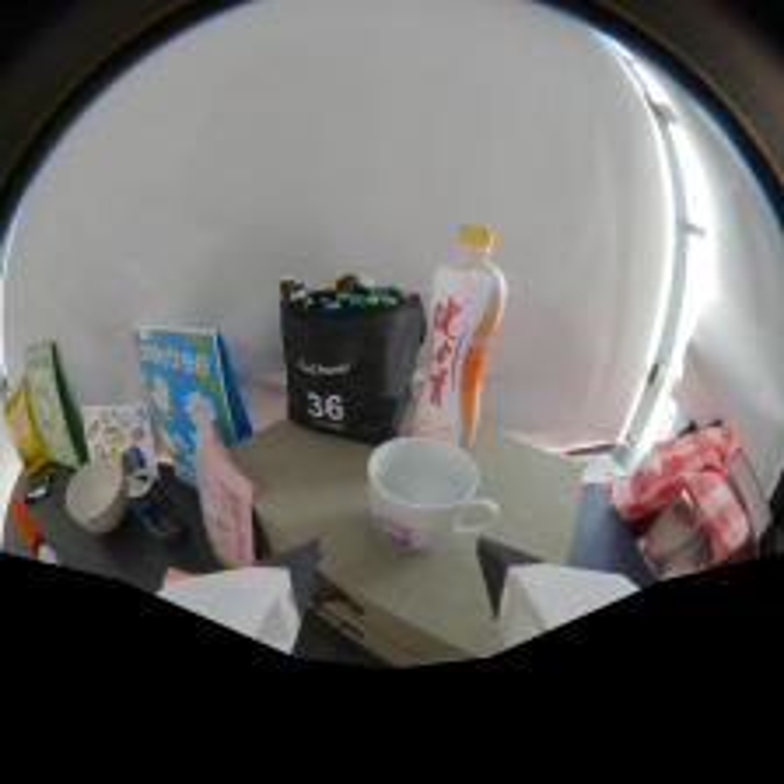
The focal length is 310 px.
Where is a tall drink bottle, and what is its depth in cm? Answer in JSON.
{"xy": [470, 295], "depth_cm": 23.6}
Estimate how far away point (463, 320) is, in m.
0.245
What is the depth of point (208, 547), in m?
0.339
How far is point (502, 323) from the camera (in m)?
0.446
